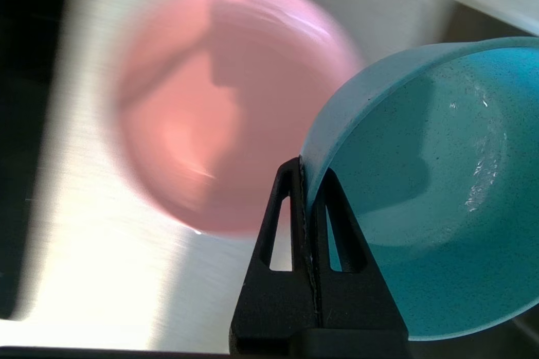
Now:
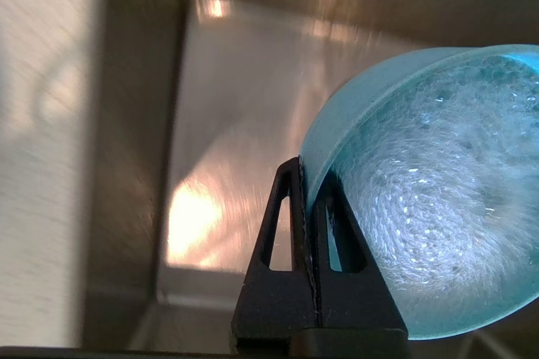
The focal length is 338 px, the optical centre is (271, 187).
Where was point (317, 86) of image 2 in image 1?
hidden
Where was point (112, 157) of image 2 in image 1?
hidden
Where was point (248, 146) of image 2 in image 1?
hidden
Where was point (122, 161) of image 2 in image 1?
hidden
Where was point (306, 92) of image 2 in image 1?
hidden
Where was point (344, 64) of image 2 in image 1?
hidden
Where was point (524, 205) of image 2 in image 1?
out of view
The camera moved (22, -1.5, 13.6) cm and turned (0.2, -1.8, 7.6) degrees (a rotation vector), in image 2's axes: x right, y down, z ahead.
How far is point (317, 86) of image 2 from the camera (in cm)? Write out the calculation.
In image 1: hidden, so can't triangulate
Estimated depth: about 40.0 cm
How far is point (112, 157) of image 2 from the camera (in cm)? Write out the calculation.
In image 1: hidden, so can't triangulate
Estimated depth: about 25.2 cm
